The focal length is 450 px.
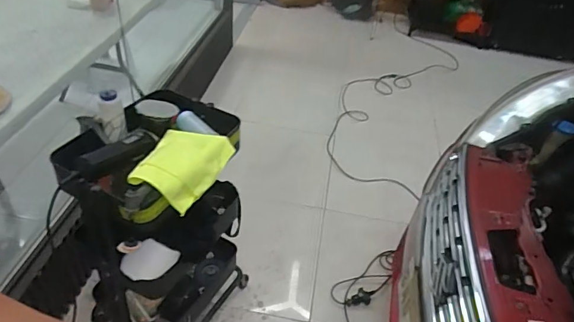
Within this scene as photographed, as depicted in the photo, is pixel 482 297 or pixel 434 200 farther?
pixel 434 200

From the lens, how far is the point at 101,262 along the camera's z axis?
119.6cm

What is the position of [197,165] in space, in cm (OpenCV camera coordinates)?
(-21.5, 1.1, 107.9)

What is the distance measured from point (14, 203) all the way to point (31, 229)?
0.484ft

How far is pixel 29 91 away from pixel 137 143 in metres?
0.60

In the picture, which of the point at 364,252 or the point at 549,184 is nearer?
the point at 549,184

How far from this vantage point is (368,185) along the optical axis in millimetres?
2355

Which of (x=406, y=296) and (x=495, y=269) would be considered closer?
(x=495, y=269)

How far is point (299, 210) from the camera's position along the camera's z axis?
212.2 centimetres

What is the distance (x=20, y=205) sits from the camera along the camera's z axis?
2052 mm

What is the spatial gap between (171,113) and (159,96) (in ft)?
0.44

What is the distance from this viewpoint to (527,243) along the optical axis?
3.123 ft

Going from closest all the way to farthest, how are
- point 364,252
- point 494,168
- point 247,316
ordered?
point 494,168 → point 247,316 → point 364,252

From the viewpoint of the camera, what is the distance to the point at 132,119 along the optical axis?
1191 millimetres

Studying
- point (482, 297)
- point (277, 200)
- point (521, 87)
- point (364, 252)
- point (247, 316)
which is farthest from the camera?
point (277, 200)

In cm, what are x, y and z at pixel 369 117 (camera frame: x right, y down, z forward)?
(51.5, -27.0, 279.2)

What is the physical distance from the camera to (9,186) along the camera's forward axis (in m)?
2.08

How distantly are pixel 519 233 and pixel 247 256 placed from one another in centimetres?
114.6

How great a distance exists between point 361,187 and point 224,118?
1266 millimetres

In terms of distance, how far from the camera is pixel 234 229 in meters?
1.51

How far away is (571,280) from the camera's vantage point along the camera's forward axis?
1.12 m

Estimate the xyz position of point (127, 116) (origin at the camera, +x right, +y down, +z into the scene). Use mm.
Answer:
(-425, -118, 1191)

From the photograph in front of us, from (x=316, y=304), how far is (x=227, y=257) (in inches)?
15.84
